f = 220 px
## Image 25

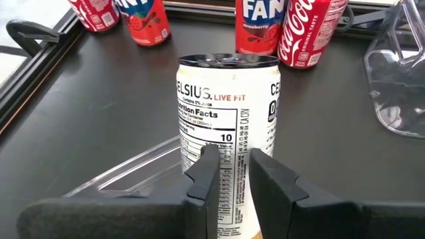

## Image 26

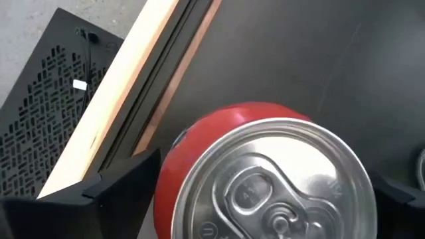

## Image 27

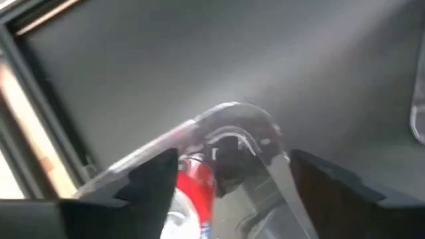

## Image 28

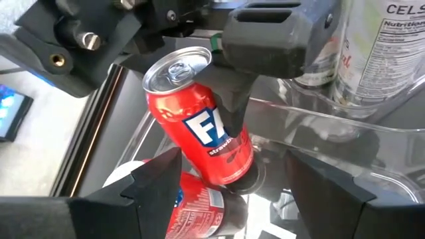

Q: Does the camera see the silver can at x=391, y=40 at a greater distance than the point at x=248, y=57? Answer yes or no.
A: yes
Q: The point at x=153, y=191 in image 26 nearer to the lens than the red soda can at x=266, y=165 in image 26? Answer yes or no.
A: no
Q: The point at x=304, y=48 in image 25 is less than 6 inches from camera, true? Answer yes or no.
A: no
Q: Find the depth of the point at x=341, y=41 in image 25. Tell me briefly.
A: Depth: 10.8 inches.
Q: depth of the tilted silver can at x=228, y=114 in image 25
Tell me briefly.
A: 3.8 inches or so.
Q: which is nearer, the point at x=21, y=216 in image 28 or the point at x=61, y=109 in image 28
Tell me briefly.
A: The closer one is the point at x=21, y=216 in image 28.
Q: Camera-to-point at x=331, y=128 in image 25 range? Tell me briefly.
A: The point at x=331, y=128 in image 25 sits about 8.8 inches away.
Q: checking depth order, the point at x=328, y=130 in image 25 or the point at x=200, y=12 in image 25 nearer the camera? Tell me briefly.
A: Looks like the point at x=328, y=130 in image 25.
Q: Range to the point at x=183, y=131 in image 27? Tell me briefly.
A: Looks like 10.1 inches.
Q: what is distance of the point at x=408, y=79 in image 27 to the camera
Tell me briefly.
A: I'd say 10.0 inches.
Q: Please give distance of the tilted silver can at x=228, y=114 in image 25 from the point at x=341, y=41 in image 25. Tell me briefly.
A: About 10.1 inches.
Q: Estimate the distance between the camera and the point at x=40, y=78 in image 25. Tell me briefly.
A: I'd estimate 11.2 inches.
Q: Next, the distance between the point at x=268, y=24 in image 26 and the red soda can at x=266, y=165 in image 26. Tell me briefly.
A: Estimated: 6.2 inches.
